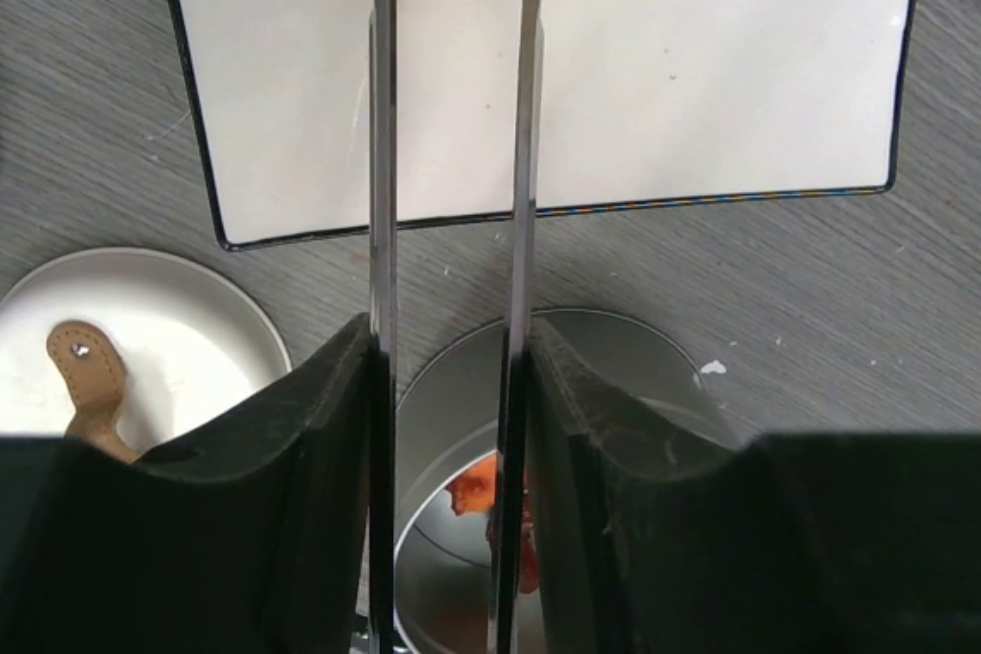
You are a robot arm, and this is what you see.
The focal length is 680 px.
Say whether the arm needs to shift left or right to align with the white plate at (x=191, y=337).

left

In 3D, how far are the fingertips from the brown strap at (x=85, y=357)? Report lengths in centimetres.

13.8

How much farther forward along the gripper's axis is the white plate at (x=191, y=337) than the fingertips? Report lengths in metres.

0.038

